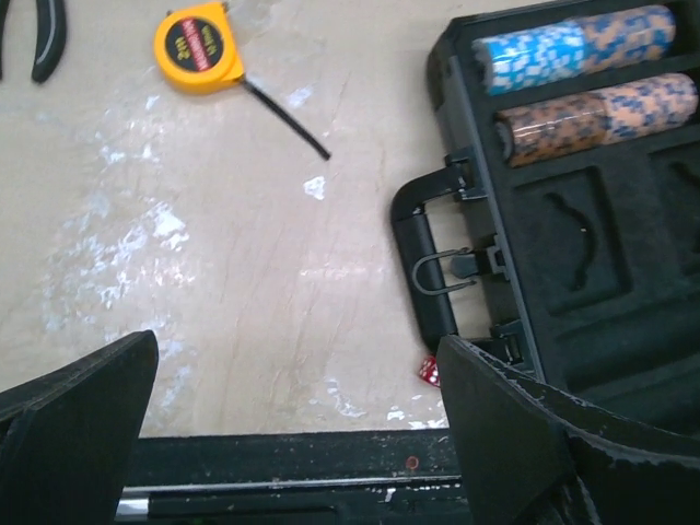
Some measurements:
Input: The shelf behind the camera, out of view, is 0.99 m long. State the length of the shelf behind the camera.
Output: 0.99 m
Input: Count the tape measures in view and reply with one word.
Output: One
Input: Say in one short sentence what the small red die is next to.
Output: The red die is next to the handle of the black case.
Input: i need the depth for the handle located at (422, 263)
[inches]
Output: around 13.4 inches
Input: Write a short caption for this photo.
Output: Open poker chip case and tape measure on a worn table
